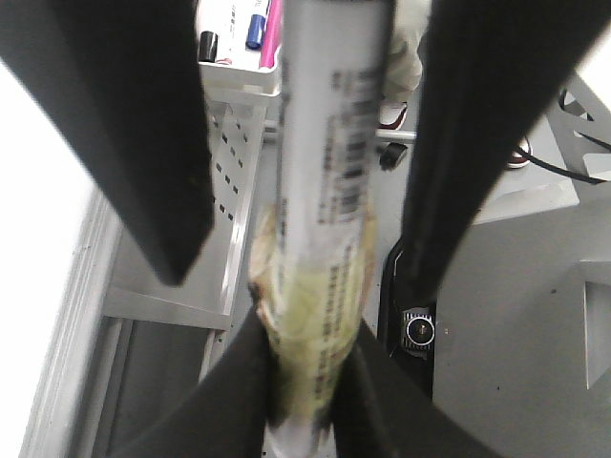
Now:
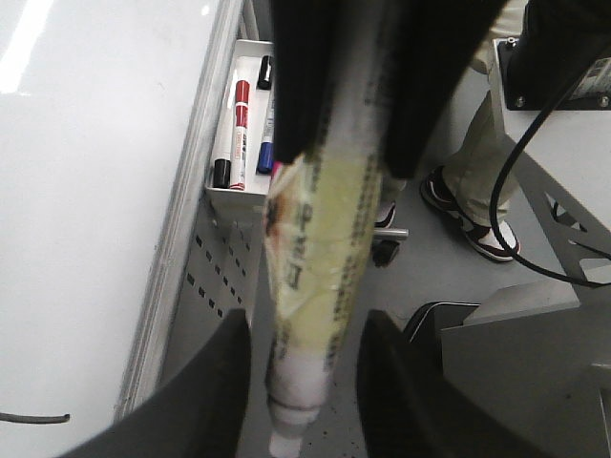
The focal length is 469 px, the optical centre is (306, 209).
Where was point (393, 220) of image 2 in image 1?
[403, 123]
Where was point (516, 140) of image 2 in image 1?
hidden
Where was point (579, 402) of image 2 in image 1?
[563, 295]
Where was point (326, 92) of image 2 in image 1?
moved
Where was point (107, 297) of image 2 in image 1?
[62, 147]
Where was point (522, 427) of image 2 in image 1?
[506, 320]
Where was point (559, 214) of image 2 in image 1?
[567, 102]
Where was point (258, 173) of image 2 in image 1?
[247, 48]
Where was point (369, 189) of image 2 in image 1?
moved
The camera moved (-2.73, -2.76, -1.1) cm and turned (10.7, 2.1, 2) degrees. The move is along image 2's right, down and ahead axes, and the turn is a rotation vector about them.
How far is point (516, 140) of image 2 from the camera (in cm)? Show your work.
Match in image 1: hidden, so can't triangulate
Depth by eye ≈ 41.3 cm
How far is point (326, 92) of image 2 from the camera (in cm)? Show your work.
Match in image 1: it moved, so can't triangulate
Depth by eye ≈ 8.0 cm
